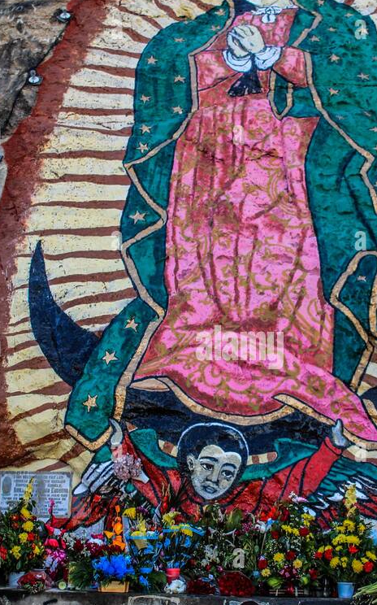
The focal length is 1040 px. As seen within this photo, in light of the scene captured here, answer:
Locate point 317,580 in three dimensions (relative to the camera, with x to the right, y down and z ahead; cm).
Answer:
(103, 223, 817)

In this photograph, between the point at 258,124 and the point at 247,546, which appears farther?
the point at 258,124

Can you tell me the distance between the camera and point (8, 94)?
10.9 meters

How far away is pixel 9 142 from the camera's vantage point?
422 inches

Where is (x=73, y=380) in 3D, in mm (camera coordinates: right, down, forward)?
(-1070, 725, 9709)

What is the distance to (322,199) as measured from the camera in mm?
10303

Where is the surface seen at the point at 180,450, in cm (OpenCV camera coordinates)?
(-7, 135, 945)

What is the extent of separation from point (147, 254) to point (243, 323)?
116 cm

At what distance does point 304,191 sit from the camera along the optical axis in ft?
34.0

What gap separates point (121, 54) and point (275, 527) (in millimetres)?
5208

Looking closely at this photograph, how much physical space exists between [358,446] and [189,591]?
2.25 metres

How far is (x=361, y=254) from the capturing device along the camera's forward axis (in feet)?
33.0

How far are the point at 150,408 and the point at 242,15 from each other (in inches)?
171

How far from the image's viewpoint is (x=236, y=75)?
10.8 meters

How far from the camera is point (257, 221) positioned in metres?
10.3

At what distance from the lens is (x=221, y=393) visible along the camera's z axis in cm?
965

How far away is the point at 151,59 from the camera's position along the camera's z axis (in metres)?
10.9

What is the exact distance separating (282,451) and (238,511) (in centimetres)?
87

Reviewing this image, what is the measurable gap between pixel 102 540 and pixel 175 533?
60cm

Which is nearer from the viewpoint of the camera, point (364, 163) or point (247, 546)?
point (247, 546)
